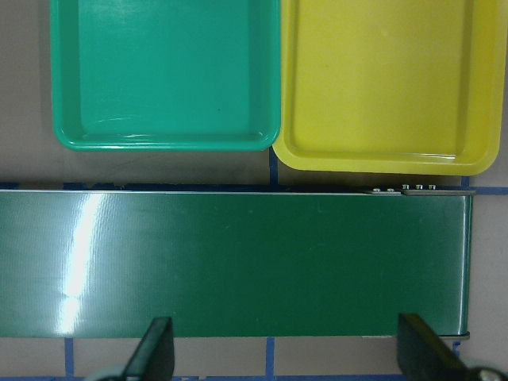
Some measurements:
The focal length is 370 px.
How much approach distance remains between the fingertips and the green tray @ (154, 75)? 28.1 centimeters
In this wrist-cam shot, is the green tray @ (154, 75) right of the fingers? no
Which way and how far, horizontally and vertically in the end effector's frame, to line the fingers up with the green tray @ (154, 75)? left 12.8 centimeters, up 16.0 centimeters
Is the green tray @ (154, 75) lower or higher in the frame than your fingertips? higher
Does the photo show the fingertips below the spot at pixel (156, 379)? no
